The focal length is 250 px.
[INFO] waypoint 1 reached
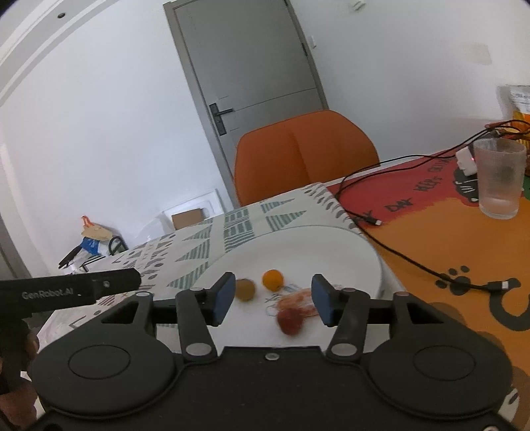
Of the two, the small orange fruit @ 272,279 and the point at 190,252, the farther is the point at 190,252.
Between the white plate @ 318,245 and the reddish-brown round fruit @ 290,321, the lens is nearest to the reddish-brown round fruit.
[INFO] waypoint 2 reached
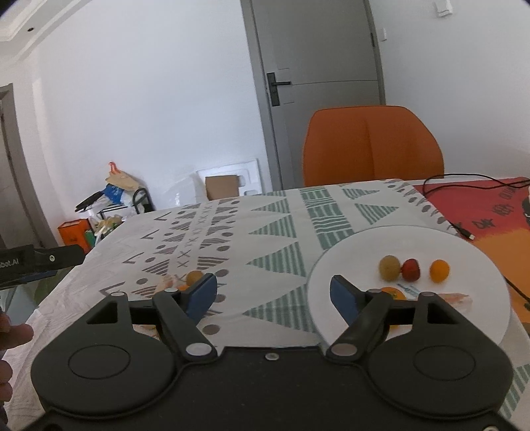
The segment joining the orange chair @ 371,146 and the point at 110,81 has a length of 195.9cm.
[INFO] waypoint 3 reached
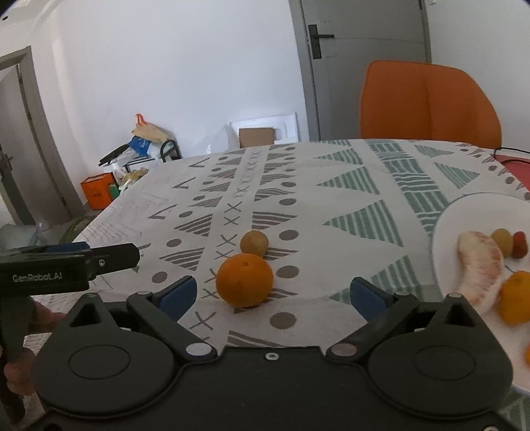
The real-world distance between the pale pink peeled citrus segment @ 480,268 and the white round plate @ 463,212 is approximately 6.0cm.
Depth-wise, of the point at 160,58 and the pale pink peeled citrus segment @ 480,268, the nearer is the pale pink peeled citrus segment @ 480,268.
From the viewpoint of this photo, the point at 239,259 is 18.2cm away.
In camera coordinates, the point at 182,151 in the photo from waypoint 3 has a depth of 181.6cm.
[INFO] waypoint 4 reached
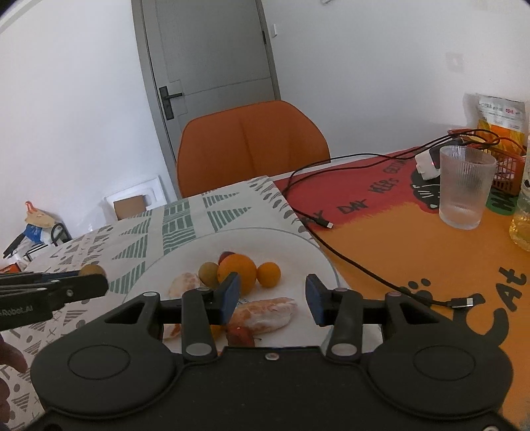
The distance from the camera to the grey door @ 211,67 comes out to 139.7cm.
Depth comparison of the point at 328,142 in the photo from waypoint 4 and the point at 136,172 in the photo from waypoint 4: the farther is the point at 136,172 in the photo from waypoint 4.
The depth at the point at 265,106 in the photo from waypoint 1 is 160.8cm.
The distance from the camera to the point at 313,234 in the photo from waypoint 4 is 33.0cm.
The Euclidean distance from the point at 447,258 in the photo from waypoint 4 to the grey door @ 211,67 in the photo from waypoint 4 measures 169.0cm.
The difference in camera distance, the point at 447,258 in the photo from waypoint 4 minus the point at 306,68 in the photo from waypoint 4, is -91.2cm.
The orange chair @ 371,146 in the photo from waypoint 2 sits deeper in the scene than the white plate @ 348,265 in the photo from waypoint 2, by 48.8cm.
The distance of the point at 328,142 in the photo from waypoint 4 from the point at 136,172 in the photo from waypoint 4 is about 129.2cm.
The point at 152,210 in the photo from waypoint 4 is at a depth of 50.5cm.
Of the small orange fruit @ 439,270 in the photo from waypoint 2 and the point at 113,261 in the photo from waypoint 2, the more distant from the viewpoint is the point at 113,261 in the photo from waypoint 2.
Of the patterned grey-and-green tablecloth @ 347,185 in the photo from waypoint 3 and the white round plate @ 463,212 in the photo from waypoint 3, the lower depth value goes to the white round plate.
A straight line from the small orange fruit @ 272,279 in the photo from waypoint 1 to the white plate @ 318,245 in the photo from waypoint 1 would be 7.0cm long.
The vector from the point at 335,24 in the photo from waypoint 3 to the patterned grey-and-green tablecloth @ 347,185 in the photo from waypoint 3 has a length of 145.4cm.
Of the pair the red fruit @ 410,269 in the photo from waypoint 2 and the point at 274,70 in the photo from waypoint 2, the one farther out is the point at 274,70 in the photo from waypoint 2.
